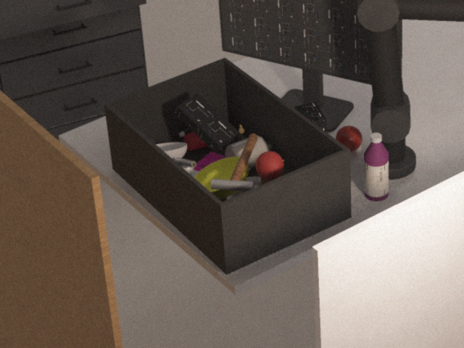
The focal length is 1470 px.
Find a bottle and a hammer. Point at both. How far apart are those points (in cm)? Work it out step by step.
Bottle: pixel (376, 170), depth ≈ 393.4 cm
Hammer: pixel (238, 170), depth ≈ 386.7 cm
Gap across the image ≈ 36.9 cm
Depth gap = 393.4 - 386.7 = 6.7 cm
Total distance = √(gap across the image² + depth gap²) = √(36.9² + 6.7²) = 37.5 cm
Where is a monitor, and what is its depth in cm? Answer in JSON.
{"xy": [303, 44], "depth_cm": 425.2}
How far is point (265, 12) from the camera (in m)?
4.257
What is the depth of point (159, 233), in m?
5.382
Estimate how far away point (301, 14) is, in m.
4.195
